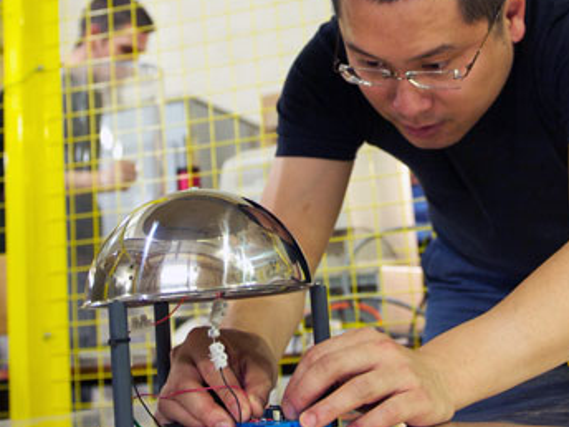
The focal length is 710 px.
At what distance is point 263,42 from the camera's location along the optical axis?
159 inches

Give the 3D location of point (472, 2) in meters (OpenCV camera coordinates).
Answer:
(0.22, -0.25, 0.84)

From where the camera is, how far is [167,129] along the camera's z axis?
2.13 m

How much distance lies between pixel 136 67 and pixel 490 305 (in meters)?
1.32

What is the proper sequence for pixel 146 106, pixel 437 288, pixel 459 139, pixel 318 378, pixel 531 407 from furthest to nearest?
1. pixel 146 106
2. pixel 437 288
3. pixel 459 139
4. pixel 531 407
5. pixel 318 378

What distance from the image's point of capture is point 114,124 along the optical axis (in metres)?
2.12

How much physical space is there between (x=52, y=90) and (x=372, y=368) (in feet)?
4.65

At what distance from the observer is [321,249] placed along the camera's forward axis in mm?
1219

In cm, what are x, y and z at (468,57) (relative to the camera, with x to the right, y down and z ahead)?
(23, -19, 87)

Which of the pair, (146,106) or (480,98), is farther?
(146,106)

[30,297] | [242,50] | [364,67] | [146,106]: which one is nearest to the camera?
[364,67]

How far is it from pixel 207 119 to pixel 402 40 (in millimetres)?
1141

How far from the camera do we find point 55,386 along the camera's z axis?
1718mm

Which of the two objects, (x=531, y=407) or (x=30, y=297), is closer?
(x=531, y=407)

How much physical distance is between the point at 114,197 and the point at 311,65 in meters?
1.03

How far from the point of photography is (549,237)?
1.20 metres

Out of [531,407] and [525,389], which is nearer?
[531,407]

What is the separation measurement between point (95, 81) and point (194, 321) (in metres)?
0.86

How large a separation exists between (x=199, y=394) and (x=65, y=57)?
2.16 meters

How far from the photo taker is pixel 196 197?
61cm

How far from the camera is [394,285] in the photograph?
2.09m

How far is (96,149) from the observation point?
2094 mm

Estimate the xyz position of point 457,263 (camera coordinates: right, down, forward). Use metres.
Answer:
(0.34, 0.10, 1.40)
